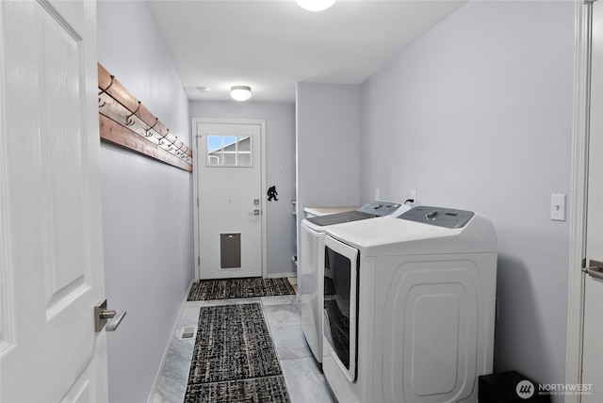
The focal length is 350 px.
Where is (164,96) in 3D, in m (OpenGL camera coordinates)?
(-1.03, 0.79, -2.66)

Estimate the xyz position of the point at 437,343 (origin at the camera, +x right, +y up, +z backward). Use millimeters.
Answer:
(640, -666, -1664)

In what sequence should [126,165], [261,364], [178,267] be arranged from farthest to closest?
1. [178,267]
2. [261,364]
3. [126,165]

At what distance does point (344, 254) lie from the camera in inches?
70.2

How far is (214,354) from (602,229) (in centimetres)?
245

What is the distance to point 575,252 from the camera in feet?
4.67

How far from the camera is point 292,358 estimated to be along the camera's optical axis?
8.53 ft

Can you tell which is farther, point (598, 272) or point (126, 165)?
point (126, 165)

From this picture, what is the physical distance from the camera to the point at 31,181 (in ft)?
1.95

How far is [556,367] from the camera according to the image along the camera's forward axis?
1.56 metres

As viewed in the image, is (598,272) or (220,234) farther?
(220,234)

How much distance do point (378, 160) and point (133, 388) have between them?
261 cm

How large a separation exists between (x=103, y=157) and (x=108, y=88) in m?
0.25

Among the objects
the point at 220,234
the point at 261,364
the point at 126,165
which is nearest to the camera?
the point at 126,165

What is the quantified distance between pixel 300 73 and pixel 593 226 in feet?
8.90

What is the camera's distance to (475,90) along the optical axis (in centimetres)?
204

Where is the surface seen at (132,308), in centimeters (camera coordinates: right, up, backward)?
(-80, -51, -168)

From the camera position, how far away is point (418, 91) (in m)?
2.62

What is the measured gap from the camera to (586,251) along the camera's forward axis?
4.55 feet

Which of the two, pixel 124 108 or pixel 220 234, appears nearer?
pixel 124 108

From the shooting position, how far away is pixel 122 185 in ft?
5.03

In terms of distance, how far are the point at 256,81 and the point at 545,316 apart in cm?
312

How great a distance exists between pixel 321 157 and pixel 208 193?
164 centimetres
